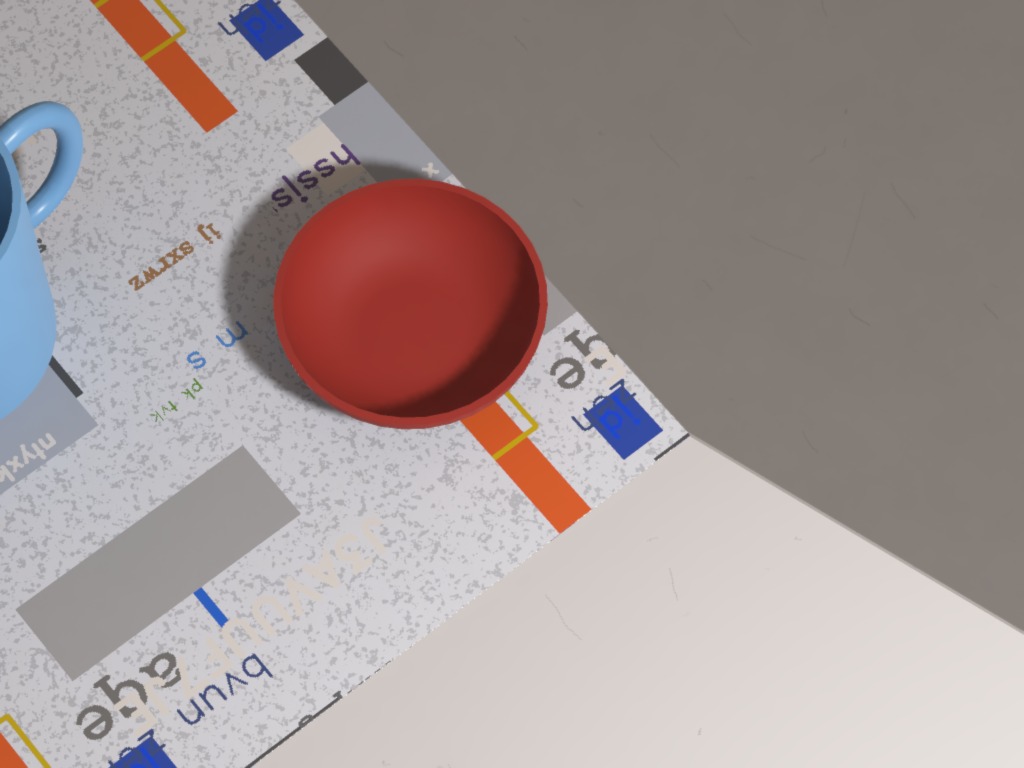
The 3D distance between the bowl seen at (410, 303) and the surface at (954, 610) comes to 0.24 meters.
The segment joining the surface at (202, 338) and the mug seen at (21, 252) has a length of 0.10 meters.
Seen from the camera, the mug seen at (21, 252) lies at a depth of 1.17 meters.
